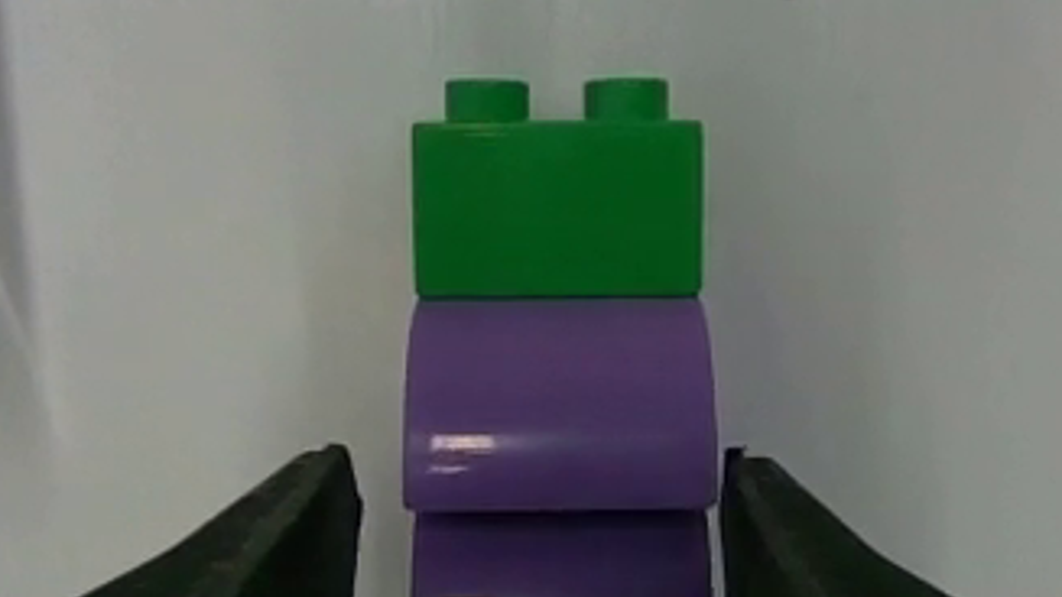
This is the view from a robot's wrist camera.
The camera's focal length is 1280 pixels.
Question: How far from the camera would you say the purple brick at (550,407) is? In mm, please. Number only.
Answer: 130

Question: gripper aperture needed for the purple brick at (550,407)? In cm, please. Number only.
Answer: 2.2

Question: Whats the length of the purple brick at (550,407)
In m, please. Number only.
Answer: 0.031

